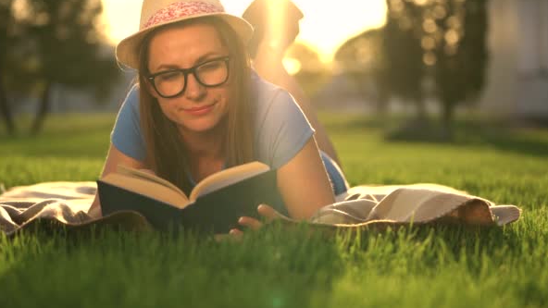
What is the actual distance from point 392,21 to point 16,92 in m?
26.9

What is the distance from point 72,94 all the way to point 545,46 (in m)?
56.5

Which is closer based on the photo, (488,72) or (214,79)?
(214,79)

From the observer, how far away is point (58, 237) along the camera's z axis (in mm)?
2566

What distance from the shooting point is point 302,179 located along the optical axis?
2.90m

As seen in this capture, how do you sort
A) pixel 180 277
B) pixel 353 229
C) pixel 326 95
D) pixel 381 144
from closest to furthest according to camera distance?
pixel 180 277, pixel 353 229, pixel 381 144, pixel 326 95

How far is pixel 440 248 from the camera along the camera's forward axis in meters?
2.49

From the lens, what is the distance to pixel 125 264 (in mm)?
2166

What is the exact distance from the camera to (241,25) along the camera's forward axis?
295 centimetres

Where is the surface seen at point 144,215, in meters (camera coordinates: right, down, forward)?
(-0.57, 0.27, 2.64)

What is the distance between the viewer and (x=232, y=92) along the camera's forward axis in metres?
2.94

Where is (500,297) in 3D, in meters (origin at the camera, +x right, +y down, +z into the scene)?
(0.71, 0.45, 1.88)

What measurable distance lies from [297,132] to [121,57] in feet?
3.24

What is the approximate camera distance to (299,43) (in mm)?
59291

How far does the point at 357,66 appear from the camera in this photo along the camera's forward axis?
46.0 m

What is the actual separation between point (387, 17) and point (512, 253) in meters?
22.8

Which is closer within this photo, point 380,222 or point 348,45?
point 380,222

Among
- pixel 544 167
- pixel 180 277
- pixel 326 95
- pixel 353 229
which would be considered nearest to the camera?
pixel 180 277

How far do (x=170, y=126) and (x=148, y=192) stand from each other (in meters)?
0.77

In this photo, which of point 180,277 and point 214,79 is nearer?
point 180,277

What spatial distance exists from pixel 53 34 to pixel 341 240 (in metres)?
26.9

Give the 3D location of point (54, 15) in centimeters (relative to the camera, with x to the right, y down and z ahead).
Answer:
(-986, -623, 2670)

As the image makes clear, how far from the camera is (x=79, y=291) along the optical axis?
1815 millimetres
